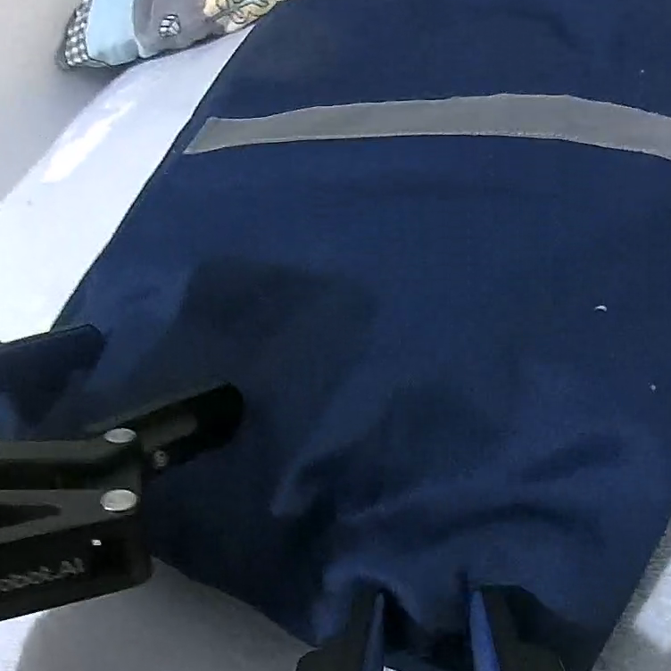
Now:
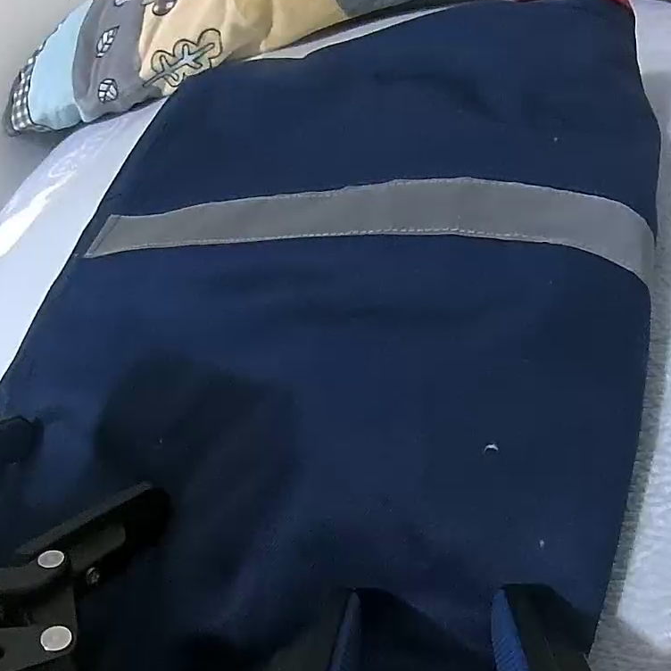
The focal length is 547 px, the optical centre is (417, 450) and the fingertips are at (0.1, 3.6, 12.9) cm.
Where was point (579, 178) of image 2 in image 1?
[663, 104]
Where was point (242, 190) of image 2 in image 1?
[348, 97]
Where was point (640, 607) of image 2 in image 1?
out of view
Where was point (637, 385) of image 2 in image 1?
out of view
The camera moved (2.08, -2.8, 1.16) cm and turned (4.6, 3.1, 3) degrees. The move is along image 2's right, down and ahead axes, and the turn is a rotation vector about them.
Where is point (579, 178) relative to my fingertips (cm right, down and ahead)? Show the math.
In image 1: (663, 104)
Lens distortion: too large to triangulate
Estimated depth ≈ 15.5 cm
Right of the camera ≈ 5.2 cm
Down from the camera ≈ -8.7 cm
Offset = (right, down, depth) - fingertips = (5.2, -8.7, 15.5) - (0.1, 3.6, 12.9) = (5.1, -12.3, 2.6) cm
Between the fingers? no
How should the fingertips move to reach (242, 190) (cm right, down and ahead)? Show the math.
In image 1: (348, 97)
Lens distortion: too large to triangulate
Estimated depth ≈ 18.4 cm
Right of the camera ≈ -6.7 cm
Down from the camera ≈ -9.9 cm
Offset = (right, down, depth) - fingertips = (-6.7, -9.9, 18.4) - (0.1, 3.6, 12.9) = (-6.8, -13.5, 5.5) cm
Between the fingers? no
